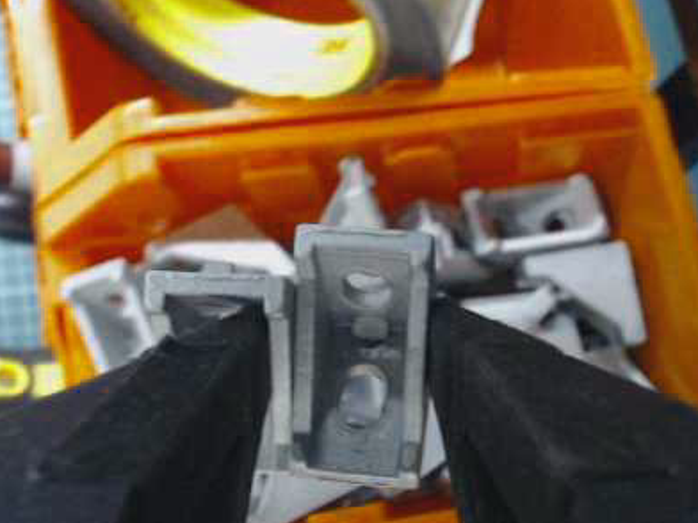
Query: I'd like to know the distance between the spot at (693, 372) and the spot at (682, 162). Answer in centimetres.
Result: 6.0 centimeters
Query: I'd like to know the distance between the spot at (561, 278) and the spot at (695, 299). Answer in centimetres.
Result: 3.5 centimeters
Query: I'd like to know the distance between the spot at (52, 63) and the spot at (397, 241). Answer in centimetres.
Result: 18.6 centimeters
Query: Camera distance of the spot at (444, 41) (centimetres)?
Result: 28.9 centimeters
Query: So how far away from us is the spot at (695, 299) in this picture (centimetres)?
Result: 28.9 centimeters
Query: So how far away from us is the spot at (693, 372) in this picture (centimetres)?
Result: 29.5 centimeters
Query: Tell me the distance from the viewpoint to the spot at (397, 241). Answer in centimetres.
Result: 15.8 centimeters
